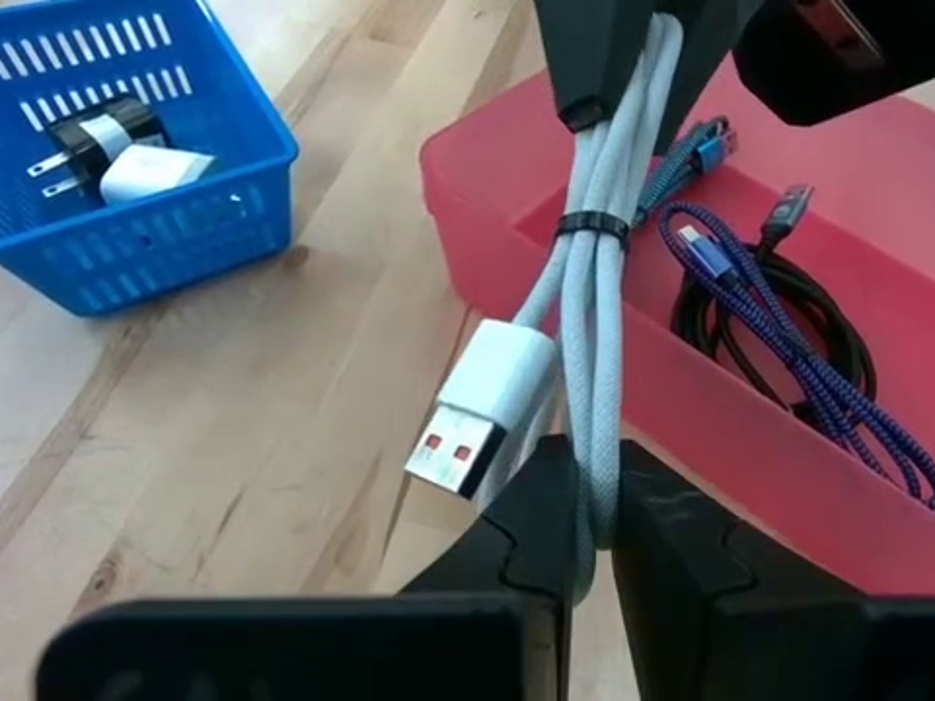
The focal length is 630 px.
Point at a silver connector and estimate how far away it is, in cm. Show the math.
Position in the image: (460, 439)
Edges: (438, 485), (473, 415)
Size in pixels = √((473 - 438)² + (485 - 415)²) = 78 px
True size ≈ 1.2 cm
Distance from the camera = focal length × true size / size in pixels = 630 × 1.2 / 78 = 9.7 cm
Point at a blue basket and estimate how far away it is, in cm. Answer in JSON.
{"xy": [18, 65], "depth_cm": 28.7}
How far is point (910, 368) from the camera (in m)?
0.274
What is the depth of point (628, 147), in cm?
11.6
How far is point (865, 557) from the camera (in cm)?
19.6
